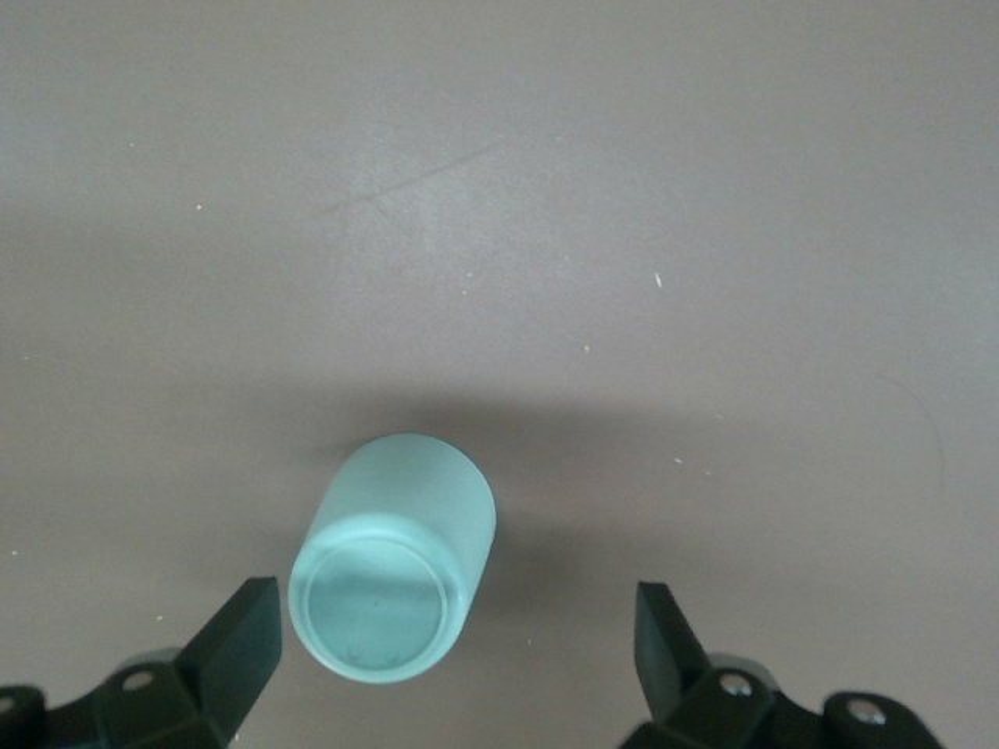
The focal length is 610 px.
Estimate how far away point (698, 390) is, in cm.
26.5
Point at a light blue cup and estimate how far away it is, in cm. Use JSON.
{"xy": [391, 562], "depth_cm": 18.4}
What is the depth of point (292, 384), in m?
0.262
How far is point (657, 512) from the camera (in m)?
0.270
